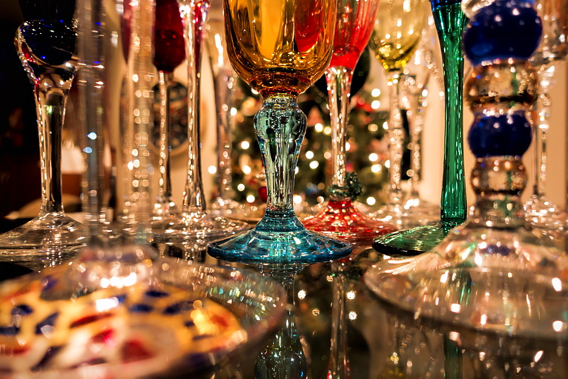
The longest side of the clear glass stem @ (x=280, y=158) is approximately 7.5 cm.
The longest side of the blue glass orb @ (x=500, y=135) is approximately 2.4 cm.
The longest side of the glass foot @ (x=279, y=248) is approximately 7.6 cm.
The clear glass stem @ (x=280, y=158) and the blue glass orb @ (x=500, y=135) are 14.0 cm apart.
